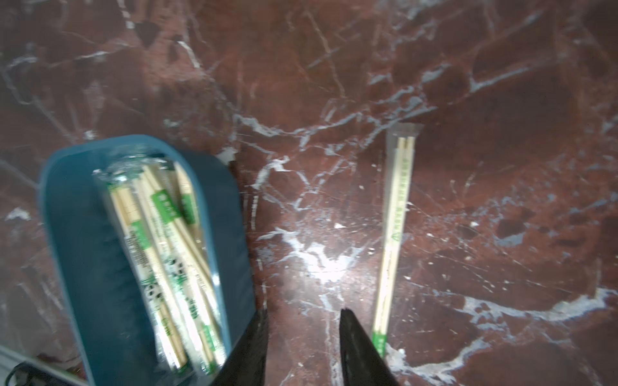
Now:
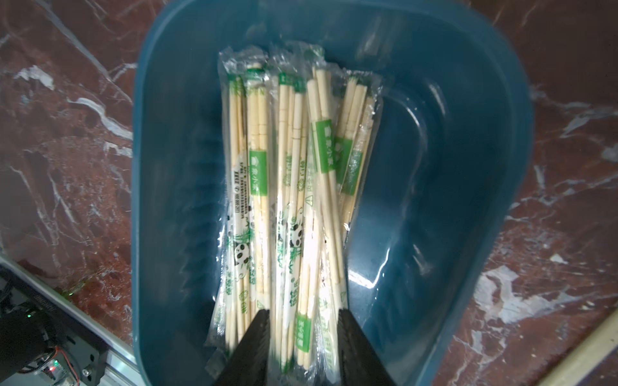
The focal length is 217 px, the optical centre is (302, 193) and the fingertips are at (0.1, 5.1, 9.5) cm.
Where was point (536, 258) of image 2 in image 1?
[327, 230]
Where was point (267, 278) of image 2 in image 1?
[173, 303]
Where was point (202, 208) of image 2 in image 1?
[124, 269]
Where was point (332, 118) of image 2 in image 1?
[167, 187]
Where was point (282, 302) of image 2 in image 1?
[187, 318]
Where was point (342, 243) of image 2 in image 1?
[208, 261]
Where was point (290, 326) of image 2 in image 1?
[201, 335]
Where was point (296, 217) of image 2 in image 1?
[171, 255]
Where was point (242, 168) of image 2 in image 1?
[133, 234]
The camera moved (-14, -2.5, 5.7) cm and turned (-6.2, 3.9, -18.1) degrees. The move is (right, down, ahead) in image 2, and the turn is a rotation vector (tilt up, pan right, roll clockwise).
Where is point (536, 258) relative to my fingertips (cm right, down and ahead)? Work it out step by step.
In image 1: (327, 230)
Lens distortion: small
Corrected for the turn = (327, 230) rotated by (6.2, -3.9, 18.1) degrees = (303, 210)
Parallax in x = 303 - 536 = -233 px
Pixels from centre = 303 - 302 = 1 px
Depth = (focal length * move right - pixels from centre * move ahead) / parallax = (217 * (-14) - 1 * 5.7) / (-233) = (-3038 - 5.7) / (-233) = -3043.7 / (-233) = 13.1 cm
Right of the camera ≈ 14.2 cm
Down from the camera ≈ 3.6 cm
Offset = (right, down, depth) - fingertips = (14.2, 3.6, 13.1) - (0.1, 5.1, 9.5) = (14.1, -1.5, 3.6) cm
Is that point where the fingertips would close? no
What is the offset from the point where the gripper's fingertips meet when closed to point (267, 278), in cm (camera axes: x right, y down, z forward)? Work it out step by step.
In image 1: (173, 303)
Lens distortion: small
Corrected for the turn = (173, 303) rotated by (6.2, -3.9, 18.1) degrees = (133, 232)
Parallax in x = 133 - 267 = -134 px
Pixels from centre = 133 - 302 = -169 px
Depth = (focal length * move right - pixels from centre * move ahead) / parallax = (217 * (-14) - (-169) * 5.7) / (-134) = (-3038 - (-963.3)) / (-134) = -2074.7 / (-134) = 15.5 cm
Right of the camera ≈ -2.5 cm
Down from the camera ≈ 5.6 cm
Offset = (right, down, depth) - fingertips = (-2.5, 5.6, 15.5) - (0.1, 5.1, 9.5) = (-2.6, 0.5, 6.0) cm
Is that point where the fingertips would close? no
